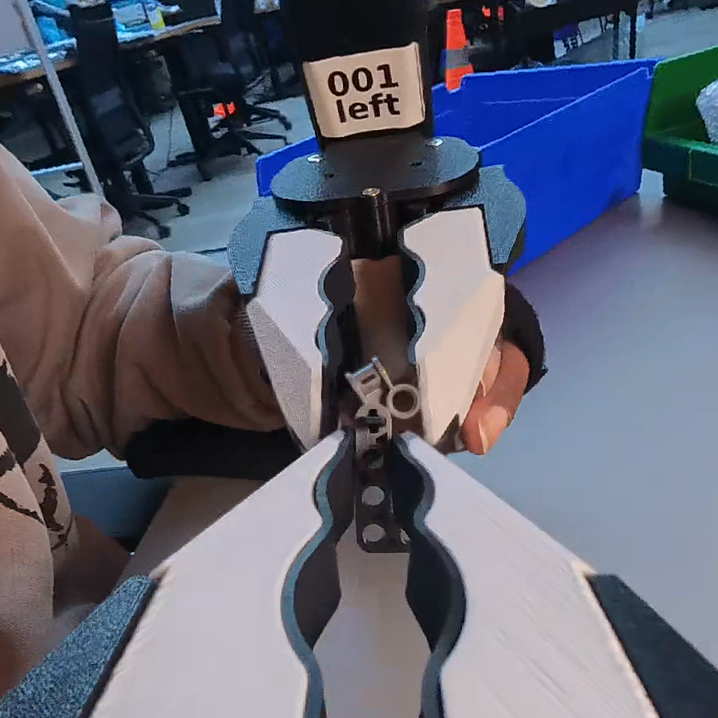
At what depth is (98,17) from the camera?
3544mm

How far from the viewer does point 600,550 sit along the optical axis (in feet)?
0.90

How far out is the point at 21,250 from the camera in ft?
1.29

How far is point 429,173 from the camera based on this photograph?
24.5 cm

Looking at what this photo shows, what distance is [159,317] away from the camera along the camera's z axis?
40.1cm

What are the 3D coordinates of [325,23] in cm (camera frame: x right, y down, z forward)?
(-1.0, -10.0, 24.8)

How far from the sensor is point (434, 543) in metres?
0.10

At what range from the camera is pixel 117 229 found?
0.47 meters

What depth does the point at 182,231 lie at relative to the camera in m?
3.86

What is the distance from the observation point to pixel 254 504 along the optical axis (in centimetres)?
10.8

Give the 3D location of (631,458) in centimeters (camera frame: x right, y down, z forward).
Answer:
(13.2, 5.1, 32.5)
